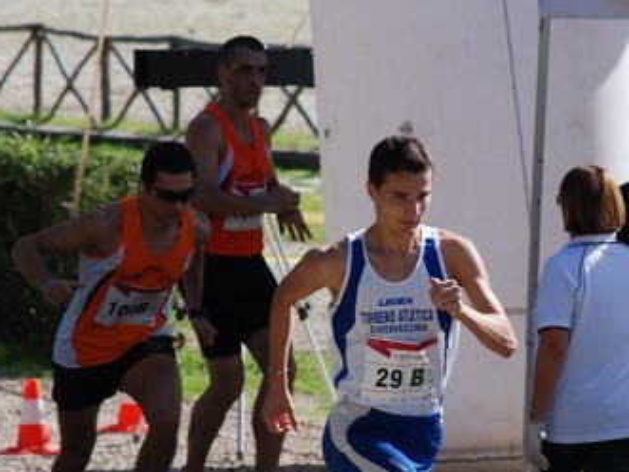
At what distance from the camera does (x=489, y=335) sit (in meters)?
11.1

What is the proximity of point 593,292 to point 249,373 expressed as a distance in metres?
10.8

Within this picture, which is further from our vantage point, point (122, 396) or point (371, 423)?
point (122, 396)

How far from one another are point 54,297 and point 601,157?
5.18 meters

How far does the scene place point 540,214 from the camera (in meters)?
15.7

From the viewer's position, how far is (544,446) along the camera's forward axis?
1192cm

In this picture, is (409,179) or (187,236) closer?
(409,179)

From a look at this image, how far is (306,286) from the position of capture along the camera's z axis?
11237 mm

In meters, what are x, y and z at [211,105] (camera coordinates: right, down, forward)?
(-0.42, -0.53, 15.54)

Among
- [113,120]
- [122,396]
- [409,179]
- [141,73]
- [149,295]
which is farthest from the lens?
[113,120]

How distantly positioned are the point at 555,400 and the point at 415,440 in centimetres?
70

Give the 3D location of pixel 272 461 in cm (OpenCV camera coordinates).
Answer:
(-17, 93, 1558)

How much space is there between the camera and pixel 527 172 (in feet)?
56.2

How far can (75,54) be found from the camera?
4934 centimetres

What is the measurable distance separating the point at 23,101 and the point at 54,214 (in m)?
22.5

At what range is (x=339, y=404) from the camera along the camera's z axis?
1136cm

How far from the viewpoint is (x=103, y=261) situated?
1355 cm

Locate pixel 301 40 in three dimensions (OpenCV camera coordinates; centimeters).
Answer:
(-17, -252, 4907)

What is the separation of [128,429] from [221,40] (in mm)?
30413

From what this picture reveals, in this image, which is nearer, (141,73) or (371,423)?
(371,423)

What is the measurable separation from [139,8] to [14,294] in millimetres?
33215

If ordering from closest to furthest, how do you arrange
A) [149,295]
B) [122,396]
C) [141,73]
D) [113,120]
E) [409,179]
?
[409,179] < [149,295] < [141,73] < [122,396] < [113,120]

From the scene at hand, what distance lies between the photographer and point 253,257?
15.6 m
